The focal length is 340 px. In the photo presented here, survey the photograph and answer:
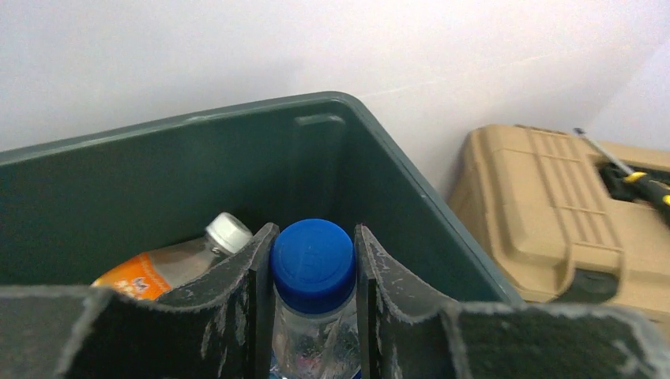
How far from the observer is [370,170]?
25.0 cm

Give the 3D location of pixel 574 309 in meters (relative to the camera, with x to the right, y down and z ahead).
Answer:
(0.024, 0.012, 0.034)

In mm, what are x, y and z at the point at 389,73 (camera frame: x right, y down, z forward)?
(55, -117, 335)

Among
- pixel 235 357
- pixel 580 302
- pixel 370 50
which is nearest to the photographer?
pixel 235 357

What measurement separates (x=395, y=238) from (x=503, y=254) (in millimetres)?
190

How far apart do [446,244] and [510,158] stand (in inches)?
11.33

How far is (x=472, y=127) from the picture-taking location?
1.586ft

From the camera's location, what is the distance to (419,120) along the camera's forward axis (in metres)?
0.415

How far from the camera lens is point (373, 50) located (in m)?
0.305

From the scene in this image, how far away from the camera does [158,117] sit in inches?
10.17

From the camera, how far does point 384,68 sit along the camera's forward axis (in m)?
0.327

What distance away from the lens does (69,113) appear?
22.6 centimetres

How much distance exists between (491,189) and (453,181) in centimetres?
16.2

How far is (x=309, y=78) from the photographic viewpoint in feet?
0.975

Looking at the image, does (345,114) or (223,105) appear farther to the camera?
(223,105)

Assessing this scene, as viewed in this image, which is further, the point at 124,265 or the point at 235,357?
the point at 124,265

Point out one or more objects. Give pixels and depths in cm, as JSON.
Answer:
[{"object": "orange-labelled bottle", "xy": [170, 264], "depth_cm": 26.6}, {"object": "blue-capped bottle", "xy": [313, 272], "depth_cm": 11.2}]
